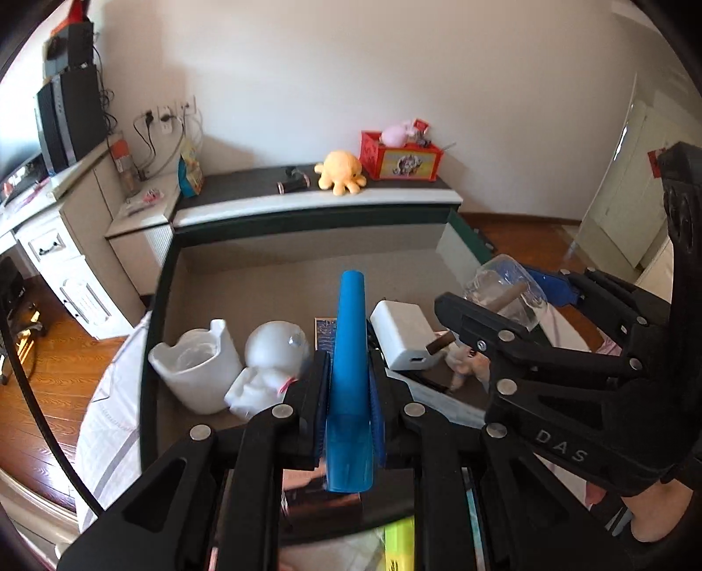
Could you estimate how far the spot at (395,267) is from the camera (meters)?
0.277 meters or so.
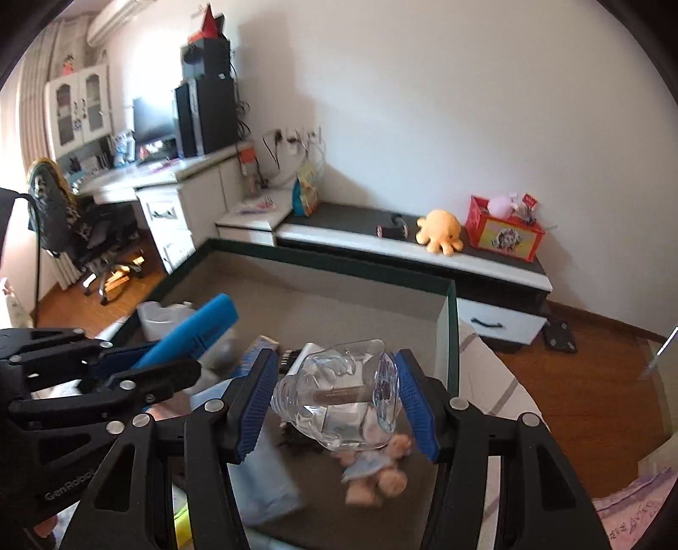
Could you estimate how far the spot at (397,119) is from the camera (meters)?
0.929 meters or so.
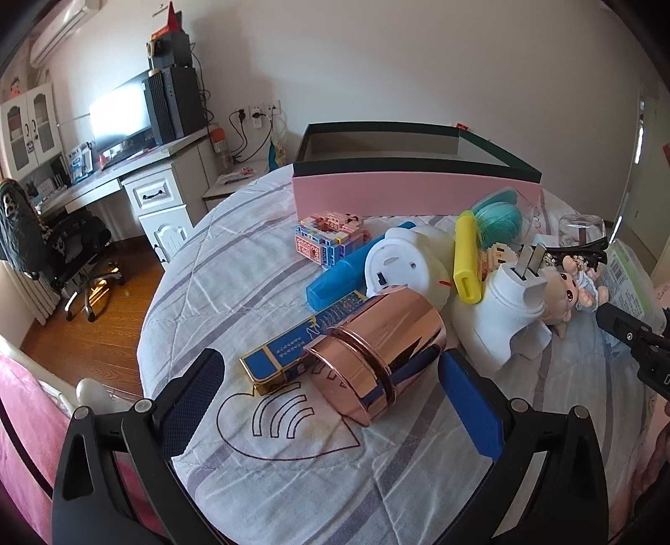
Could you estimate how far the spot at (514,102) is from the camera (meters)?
1.030 meters or so.
